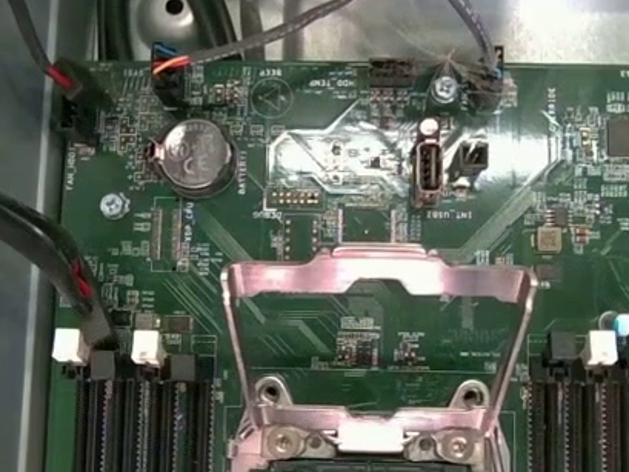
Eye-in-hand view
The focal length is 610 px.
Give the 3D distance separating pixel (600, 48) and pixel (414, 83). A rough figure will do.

65mm

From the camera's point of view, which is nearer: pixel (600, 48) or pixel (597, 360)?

pixel (597, 360)

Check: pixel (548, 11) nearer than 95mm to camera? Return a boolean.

false

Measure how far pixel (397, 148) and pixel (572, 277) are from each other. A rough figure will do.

61mm

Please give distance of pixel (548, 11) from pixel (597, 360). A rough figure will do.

114mm

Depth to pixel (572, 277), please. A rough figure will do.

166mm

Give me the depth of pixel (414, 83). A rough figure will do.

179mm

